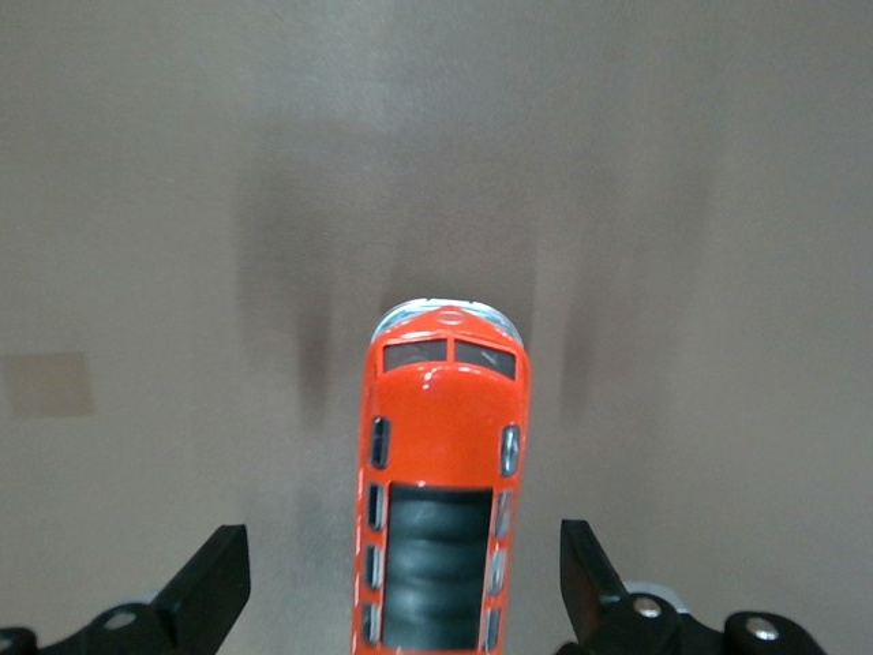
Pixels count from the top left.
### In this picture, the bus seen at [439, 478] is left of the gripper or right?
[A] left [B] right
B

